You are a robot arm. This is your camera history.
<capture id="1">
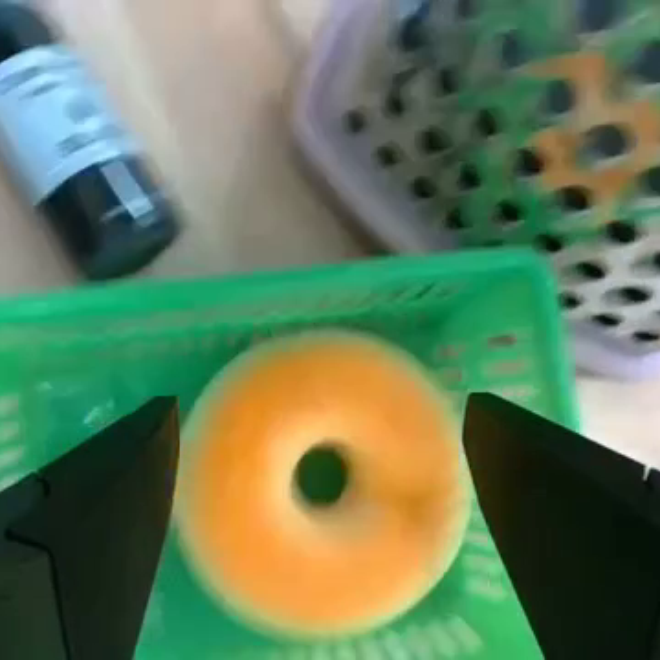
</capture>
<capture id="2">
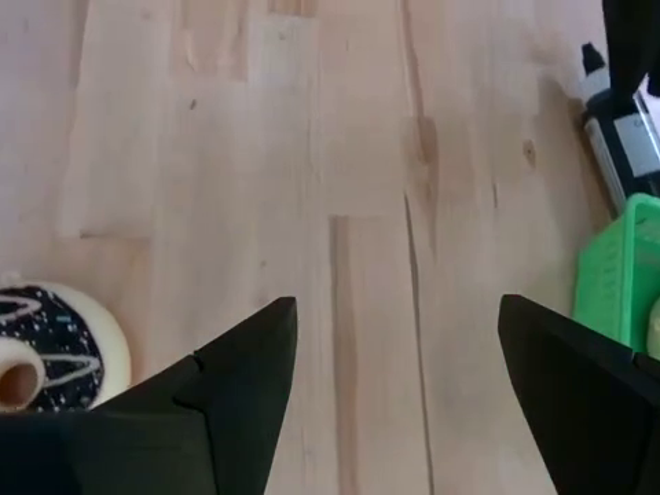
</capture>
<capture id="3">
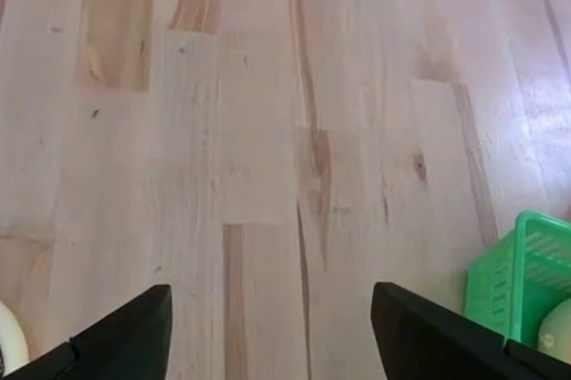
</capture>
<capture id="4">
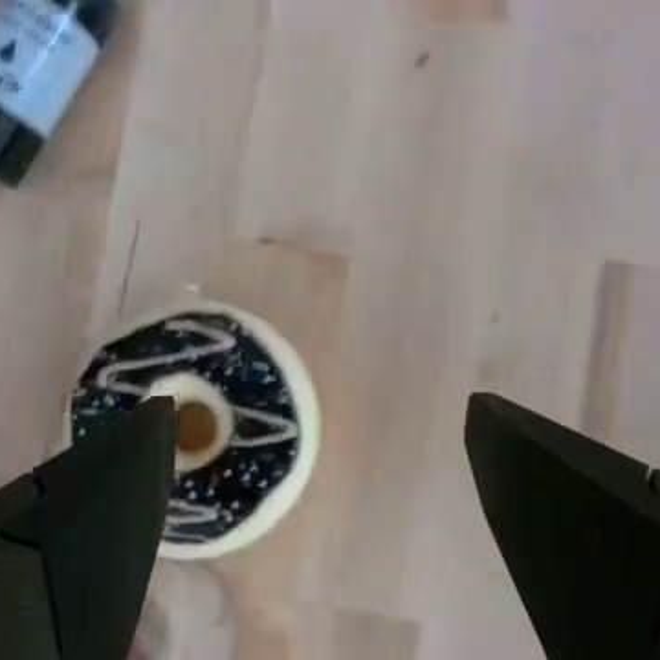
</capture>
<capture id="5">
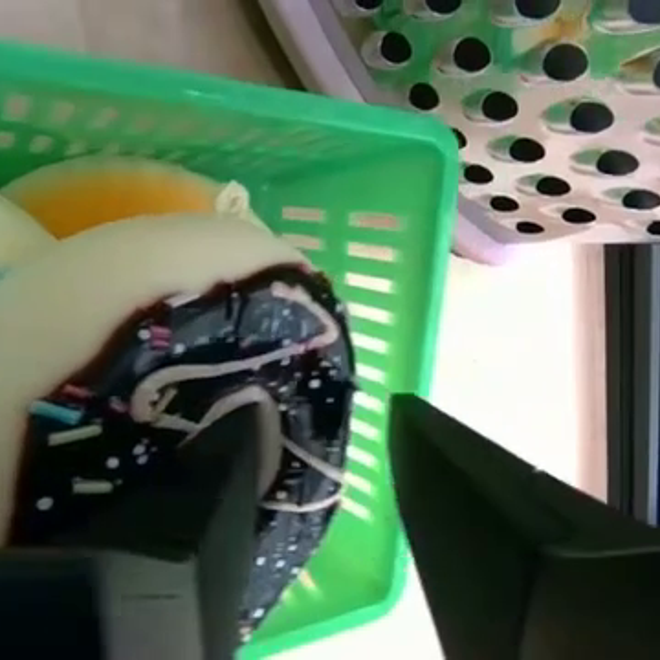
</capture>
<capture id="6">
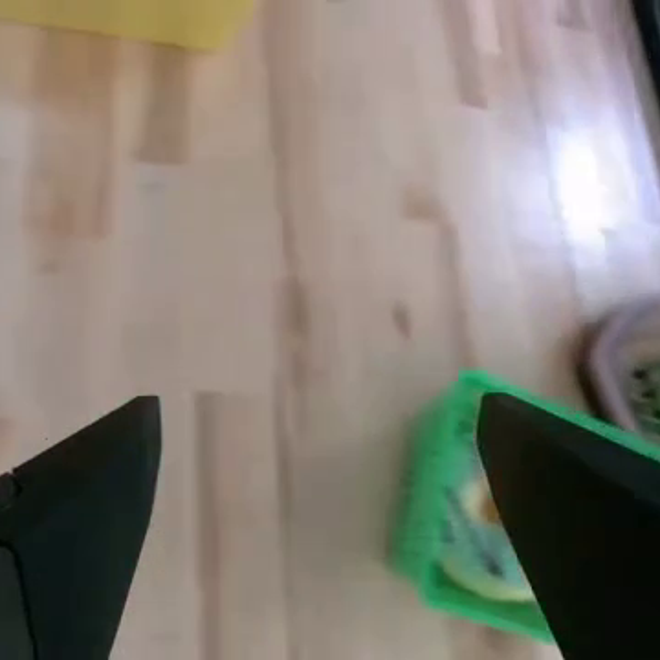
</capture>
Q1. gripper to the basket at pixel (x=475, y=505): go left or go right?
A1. right

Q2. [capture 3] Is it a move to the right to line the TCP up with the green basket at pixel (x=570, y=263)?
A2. yes

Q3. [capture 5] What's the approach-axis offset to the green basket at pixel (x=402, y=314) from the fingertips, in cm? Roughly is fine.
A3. 3 centimetres

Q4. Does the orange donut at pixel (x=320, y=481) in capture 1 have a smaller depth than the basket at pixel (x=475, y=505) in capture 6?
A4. yes

